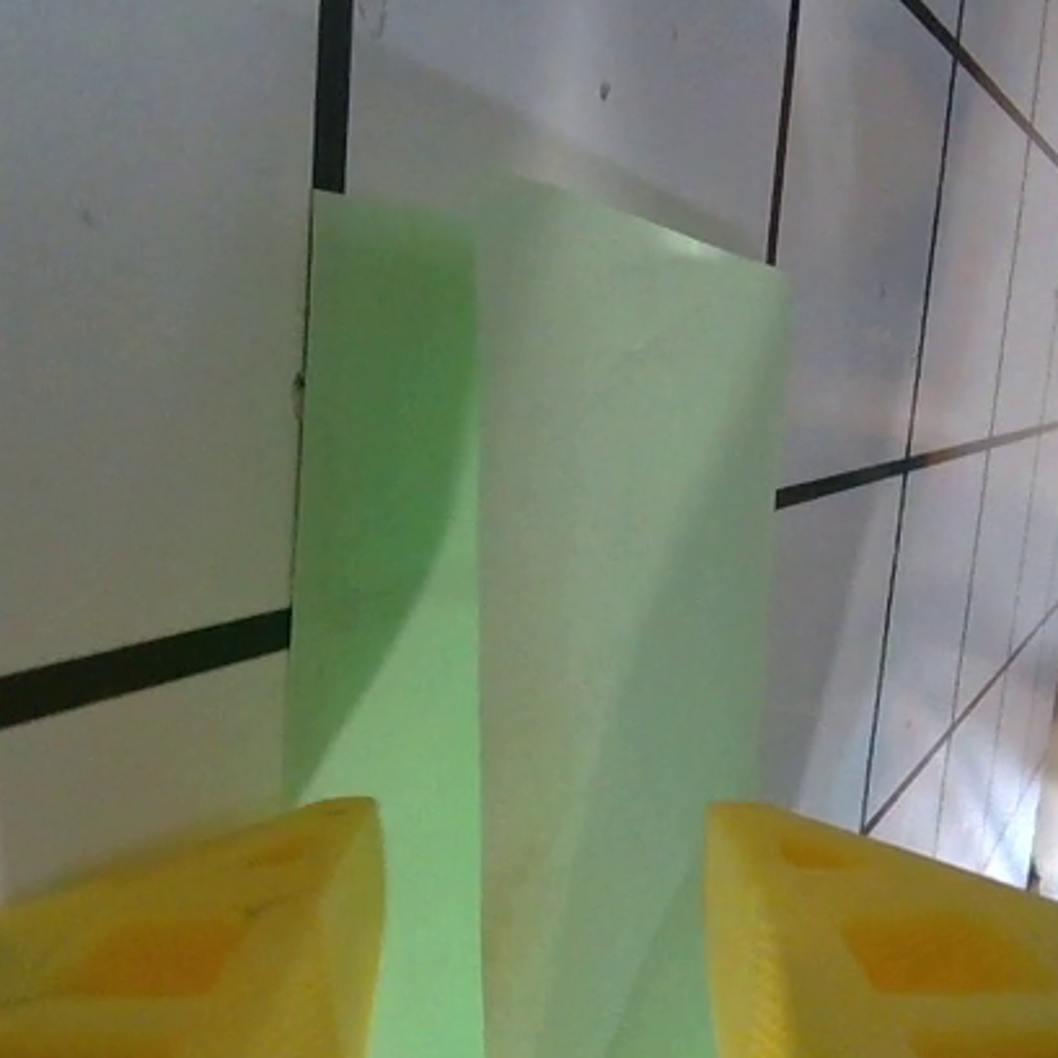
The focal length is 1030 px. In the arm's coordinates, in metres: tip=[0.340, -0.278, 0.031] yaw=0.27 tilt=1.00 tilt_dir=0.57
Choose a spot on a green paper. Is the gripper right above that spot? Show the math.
Green paper: pixel (381, 689)
Going straight down, the gripper lands at: (387, 792)
Gap right in the image ≈ 0.001 m
Gap up in the image ≈ 0.010 m
Image right, in the arm's axes = (cos(yaw), sin(yaw)) = (cos(0.27), sin(0.27)) = (0.964, 0.267)
Image up, in the arm's axes = (-sin(yaw), cos(yaw)) = (-0.267, 0.964)
Move = gap right × image right + gap up × image up = 0.001 × (0.964, 0.267) + 0.010 × (-0.267, 0.964) = (-0.002, 0.010) m
Target = tip + move = (0.340, -0.278) + (-0.002, 0.010) = (0.338, -0.268) m
Length of the move = √((-0.002)² + 0.010²) = 0.010 m
Lined up (within 0.02 m)? 0.010 < 0.02, so yes
